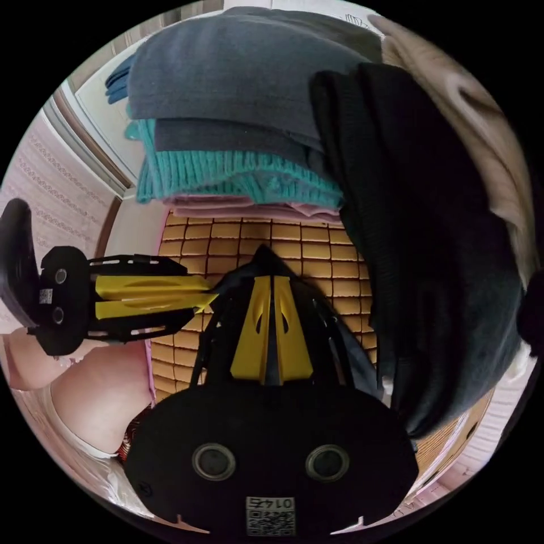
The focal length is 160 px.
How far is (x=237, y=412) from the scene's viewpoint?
0.041 metres

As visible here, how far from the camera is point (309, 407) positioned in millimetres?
42
